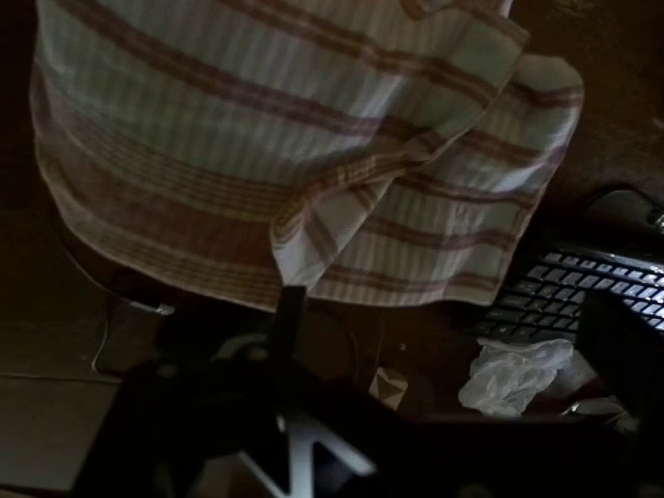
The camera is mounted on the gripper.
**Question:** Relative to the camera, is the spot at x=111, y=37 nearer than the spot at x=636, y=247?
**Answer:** yes

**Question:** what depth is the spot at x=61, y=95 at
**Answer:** approximately 18.9 cm

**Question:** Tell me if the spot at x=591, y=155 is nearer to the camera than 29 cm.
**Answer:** no

